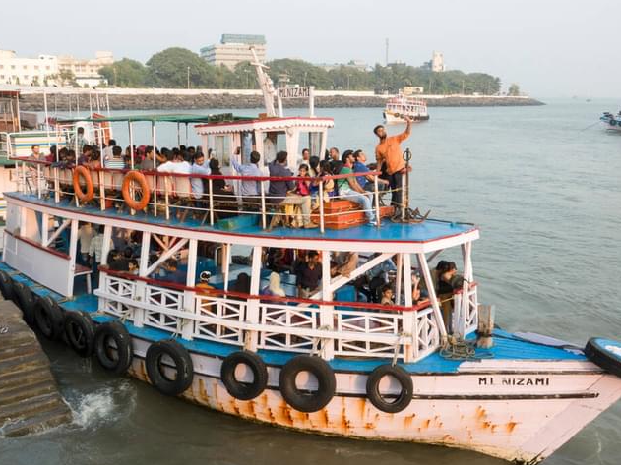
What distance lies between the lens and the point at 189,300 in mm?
9270

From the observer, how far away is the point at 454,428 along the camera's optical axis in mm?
8213

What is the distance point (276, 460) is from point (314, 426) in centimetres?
76

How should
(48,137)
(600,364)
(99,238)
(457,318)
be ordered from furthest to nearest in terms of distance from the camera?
(48,137) → (99,238) → (457,318) → (600,364)

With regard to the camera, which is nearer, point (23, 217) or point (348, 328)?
point (348, 328)

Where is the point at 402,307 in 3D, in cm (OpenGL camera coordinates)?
(120, -99, -800)

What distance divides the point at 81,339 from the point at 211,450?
3186mm

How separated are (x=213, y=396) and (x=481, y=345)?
13.3 ft

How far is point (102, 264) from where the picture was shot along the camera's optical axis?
1040cm

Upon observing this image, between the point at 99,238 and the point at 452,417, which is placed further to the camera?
the point at 99,238

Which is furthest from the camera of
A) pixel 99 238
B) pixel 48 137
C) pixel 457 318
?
pixel 48 137

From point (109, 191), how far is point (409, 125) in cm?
571

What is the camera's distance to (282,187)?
9307 millimetres

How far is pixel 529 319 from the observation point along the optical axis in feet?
50.6

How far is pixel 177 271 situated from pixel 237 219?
226 cm

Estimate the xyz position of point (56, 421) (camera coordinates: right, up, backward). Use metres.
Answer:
(-3.85, -2.86, -8.86)

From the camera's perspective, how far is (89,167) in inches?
426

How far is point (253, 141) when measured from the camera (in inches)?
413

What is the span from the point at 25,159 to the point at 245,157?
564 cm

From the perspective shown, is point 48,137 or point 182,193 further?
point 48,137

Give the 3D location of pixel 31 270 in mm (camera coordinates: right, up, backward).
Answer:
(-5956, -817, -12436)

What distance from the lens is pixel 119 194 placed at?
10.9 metres

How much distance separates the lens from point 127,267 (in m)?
10.3
